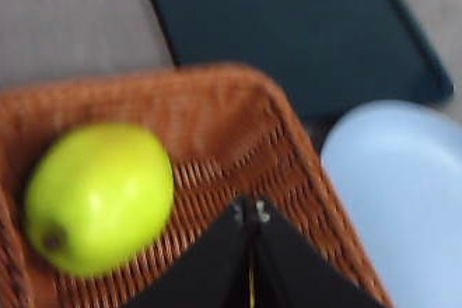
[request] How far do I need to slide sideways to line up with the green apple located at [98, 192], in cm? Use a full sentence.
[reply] Relative to the jaws, the side-to-side position of the green apple located at [98, 192] is 7.4 cm left.
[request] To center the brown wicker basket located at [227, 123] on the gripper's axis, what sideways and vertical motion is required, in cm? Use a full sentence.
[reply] The alignment correction needed for the brown wicker basket located at [227, 123] in the gripper's frame is 1.7 cm left and 10.0 cm down.
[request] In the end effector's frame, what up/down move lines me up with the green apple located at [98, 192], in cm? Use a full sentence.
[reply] The up/down offset of the green apple located at [98, 192] from the tool axis, in the end effector's frame, is 8.2 cm down.
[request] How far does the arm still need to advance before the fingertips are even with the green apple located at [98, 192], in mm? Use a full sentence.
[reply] The axial distance from the jaws to the green apple located at [98, 192] is 162 mm.
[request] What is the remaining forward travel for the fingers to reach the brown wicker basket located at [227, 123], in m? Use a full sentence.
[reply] Projected onto the approach axis, the distance from the fingertips to the brown wicker basket located at [227, 123] comes to 0.286 m.
